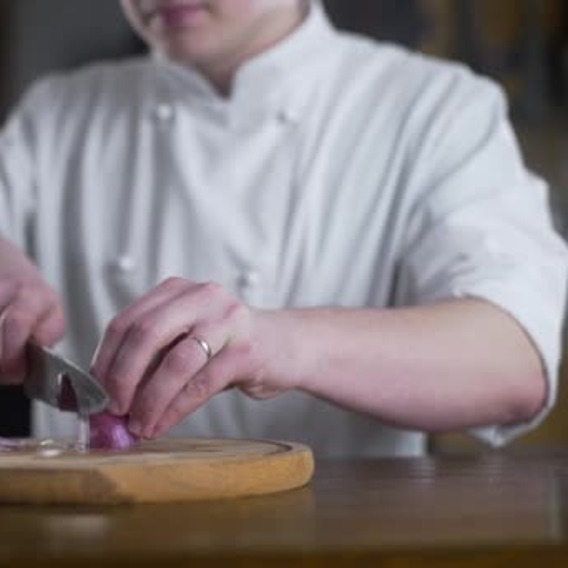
Estimate the distance from the camera to the wooden cutting board located at (85, 472). I need it in cm.
=> 131 centimeters.
